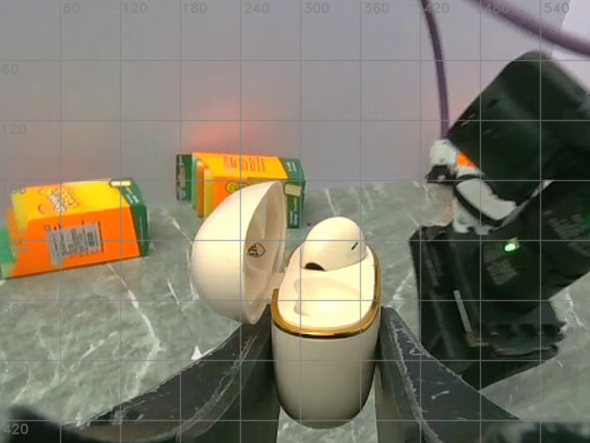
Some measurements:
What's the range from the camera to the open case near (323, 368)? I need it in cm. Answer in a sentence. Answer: Its depth is about 10.8 cm.
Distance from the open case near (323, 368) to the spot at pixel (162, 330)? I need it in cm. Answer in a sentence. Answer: They're about 46.6 cm apart.
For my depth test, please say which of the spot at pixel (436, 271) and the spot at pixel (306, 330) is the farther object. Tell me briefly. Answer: The spot at pixel (436, 271), I'd say.
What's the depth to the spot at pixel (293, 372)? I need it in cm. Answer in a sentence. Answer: Its depth is about 11.1 cm.
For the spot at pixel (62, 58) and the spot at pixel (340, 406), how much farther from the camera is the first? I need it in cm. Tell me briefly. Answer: Close to 51.9 cm.
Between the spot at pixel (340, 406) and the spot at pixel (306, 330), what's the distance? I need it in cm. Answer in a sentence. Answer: I get 1.9 cm.
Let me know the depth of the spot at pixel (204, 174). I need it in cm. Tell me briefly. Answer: Somewhere near 69.8 cm.
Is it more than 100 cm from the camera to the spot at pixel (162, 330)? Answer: no
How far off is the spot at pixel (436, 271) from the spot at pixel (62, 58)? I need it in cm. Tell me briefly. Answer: Roughly 47.8 cm.
